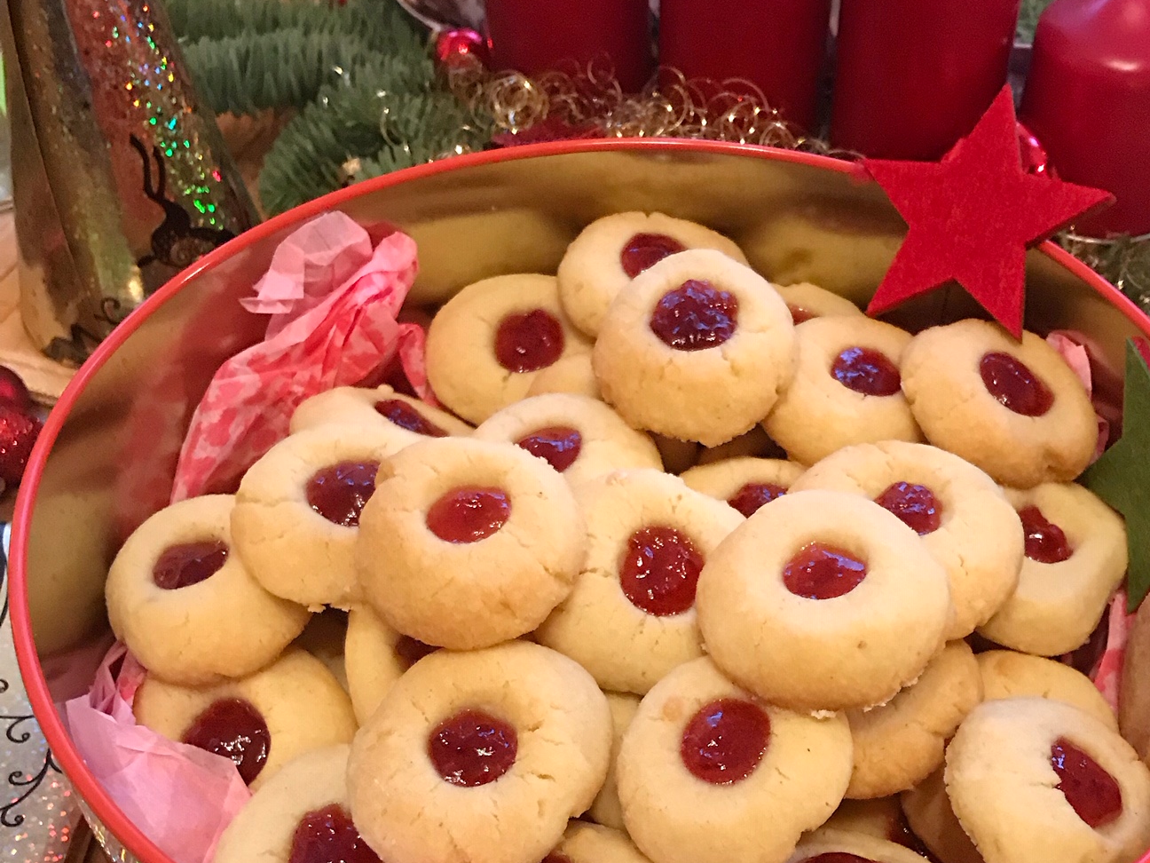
Would the red felt star at (975,217) go between two walls 2cm apart?
Answer: nope
